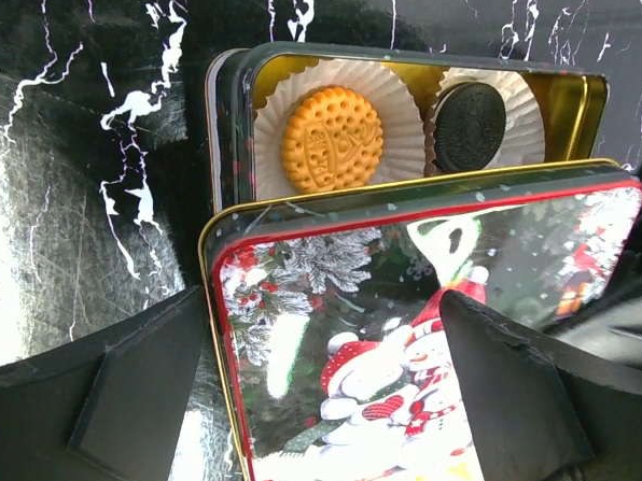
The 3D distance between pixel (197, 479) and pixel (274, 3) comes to 9.8 inches.
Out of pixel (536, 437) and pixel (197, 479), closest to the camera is pixel (536, 437).
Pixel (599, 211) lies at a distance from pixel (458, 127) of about 2.8 inches.
